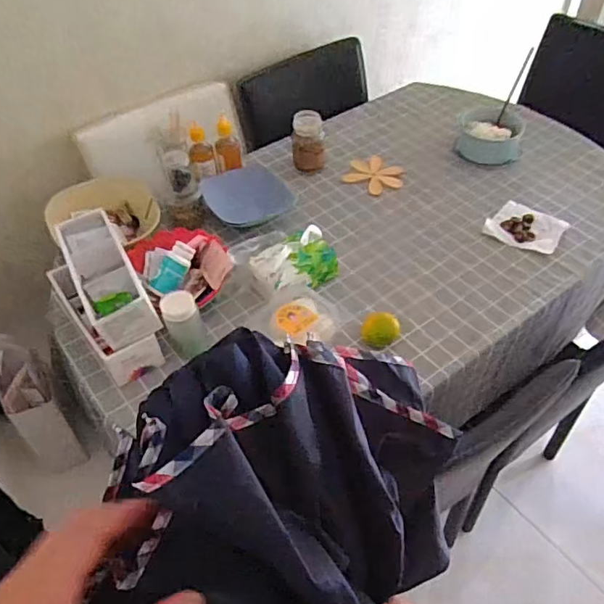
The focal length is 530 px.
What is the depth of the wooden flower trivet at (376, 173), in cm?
127.7
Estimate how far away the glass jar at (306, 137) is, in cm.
125.5
